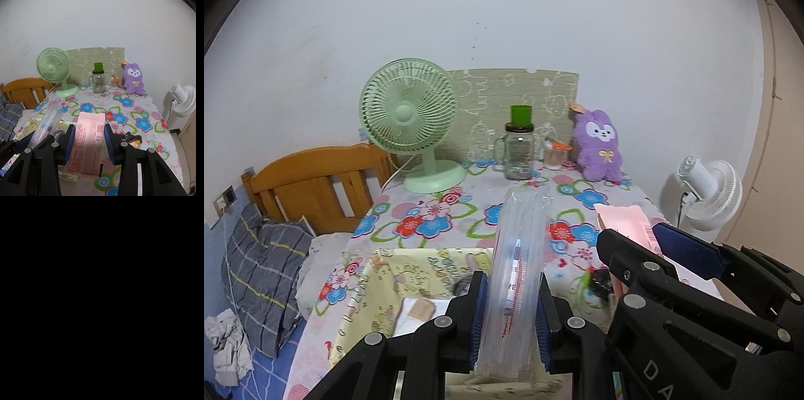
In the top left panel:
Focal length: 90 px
the depth at the purple plush bunny at pixel (x=134, y=79)?
54.1 centimetres
Tell me how far into the scene the floral tablecloth at pixel (x=128, y=108) sits, measured from the camera.
44.5 centimetres
How far are the floral tablecloth at pixel (x=128, y=108) and the spot at pixel (x=30, y=98) from each other?
91.9 centimetres
Between the small yellow-black pack at pixel (x=134, y=138) and the green fan at pixel (x=55, y=72), how far is it?
46.8 centimetres
Where along the depth axis is the pink flat packet at pixel (x=88, y=144), counting from the camera?
10.2 centimetres
